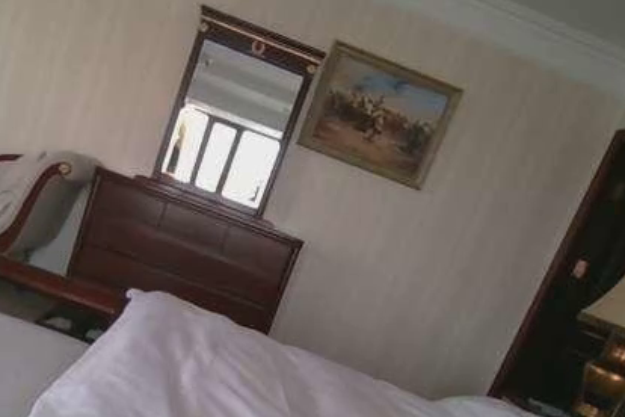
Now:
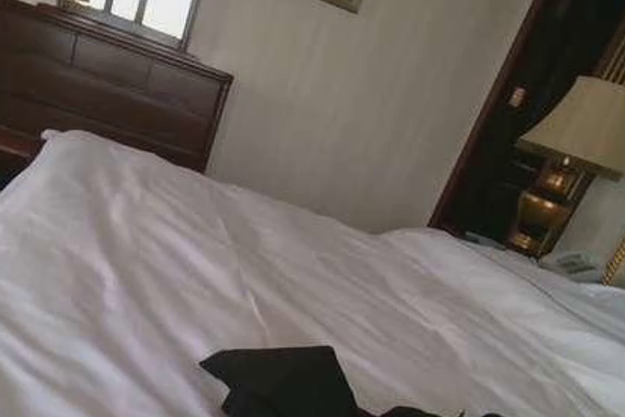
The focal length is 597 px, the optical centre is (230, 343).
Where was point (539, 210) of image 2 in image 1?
[605, 382]
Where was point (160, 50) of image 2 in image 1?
[238, 217]
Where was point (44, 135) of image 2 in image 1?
[128, 293]
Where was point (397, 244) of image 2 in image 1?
[454, 412]
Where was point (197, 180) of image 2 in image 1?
[261, 343]
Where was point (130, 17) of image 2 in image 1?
[212, 188]
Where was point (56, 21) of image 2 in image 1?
[149, 191]
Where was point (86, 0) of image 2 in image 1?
[176, 174]
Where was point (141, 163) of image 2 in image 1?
[212, 326]
